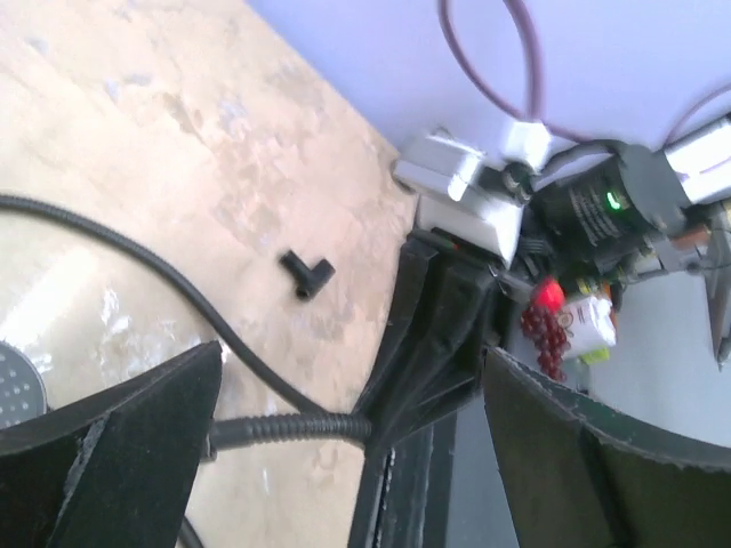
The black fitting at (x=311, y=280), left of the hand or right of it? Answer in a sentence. The answer is left.
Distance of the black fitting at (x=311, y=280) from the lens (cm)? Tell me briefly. Close to 55.3 cm.
